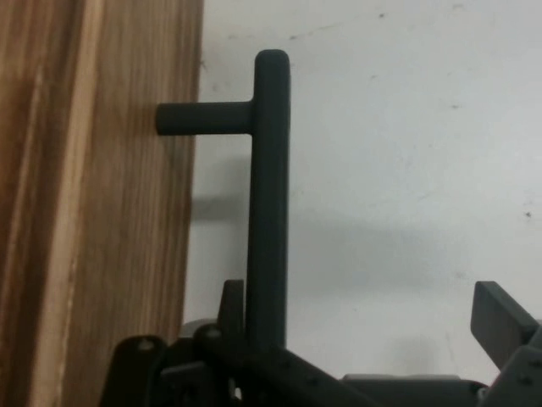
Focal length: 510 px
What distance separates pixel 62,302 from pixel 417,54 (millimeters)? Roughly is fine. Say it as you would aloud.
Two hundred fourteen millimetres
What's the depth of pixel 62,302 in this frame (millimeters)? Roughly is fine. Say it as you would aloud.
One hundred forty-six millimetres
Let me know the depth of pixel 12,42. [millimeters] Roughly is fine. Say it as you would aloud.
One hundred forty-seven millimetres
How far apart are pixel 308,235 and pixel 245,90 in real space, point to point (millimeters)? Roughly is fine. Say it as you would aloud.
Eighty-nine millimetres
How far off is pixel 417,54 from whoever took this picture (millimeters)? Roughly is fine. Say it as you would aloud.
Two hundred seventy-three millimetres
